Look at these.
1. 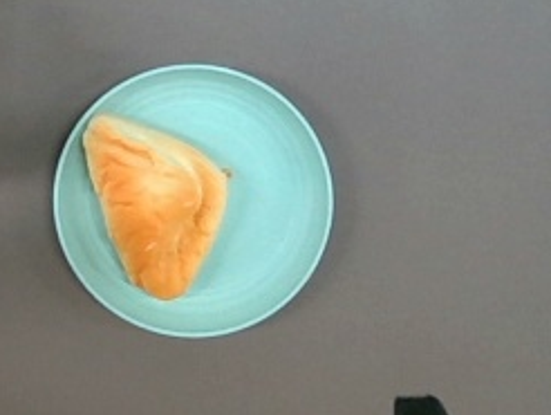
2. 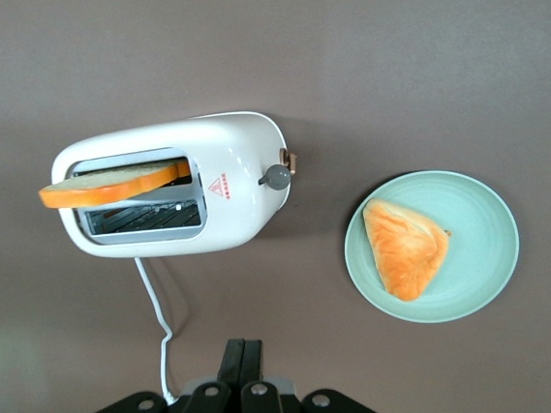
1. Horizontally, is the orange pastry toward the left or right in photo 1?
Left.
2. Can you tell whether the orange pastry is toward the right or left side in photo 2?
Right.
